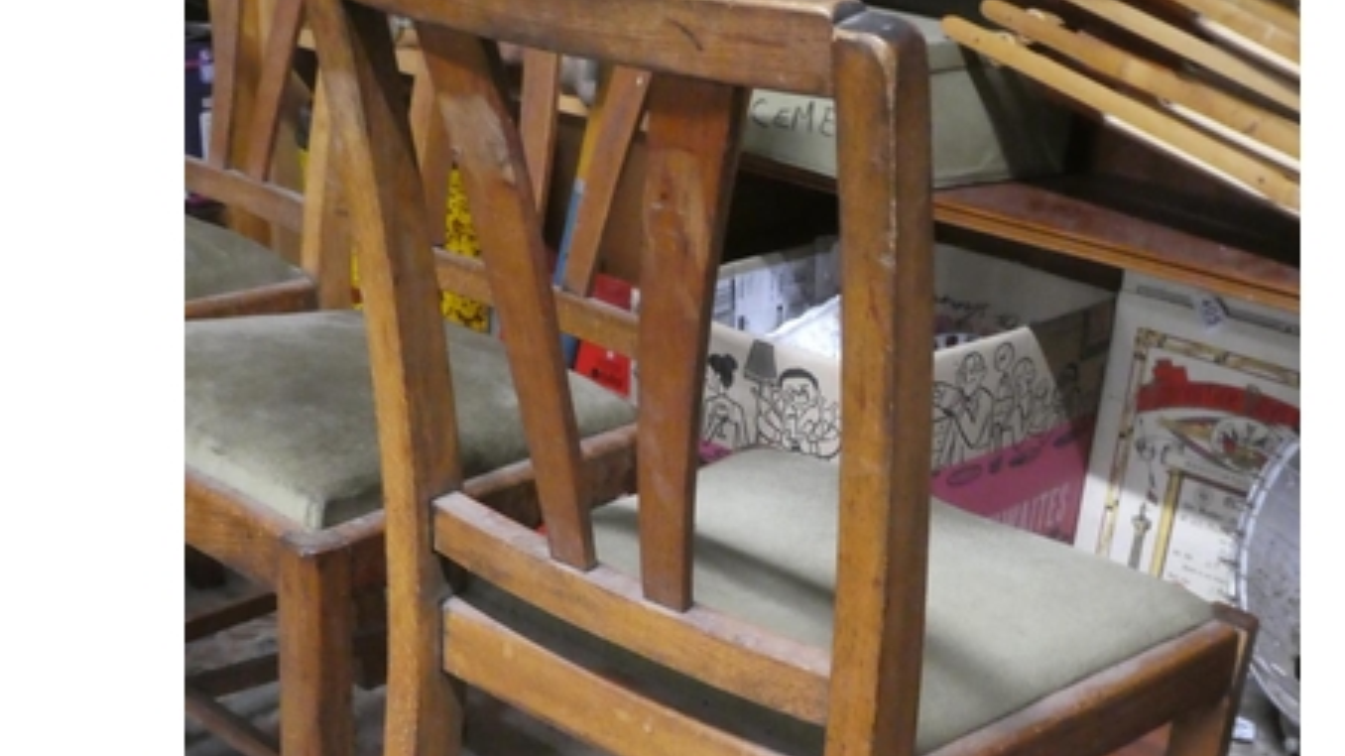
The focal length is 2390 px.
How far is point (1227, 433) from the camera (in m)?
2.15
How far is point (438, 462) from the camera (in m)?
1.53
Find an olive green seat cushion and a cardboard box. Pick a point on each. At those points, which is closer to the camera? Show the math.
Olive green seat cushion: at (971, 599), depth ≈ 154.2 cm
Cardboard box: at (974, 391), depth ≈ 207.4 cm
Comparison: 154.2 < 207.4
Answer: olive green seat cushion
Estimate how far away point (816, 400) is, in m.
2.05
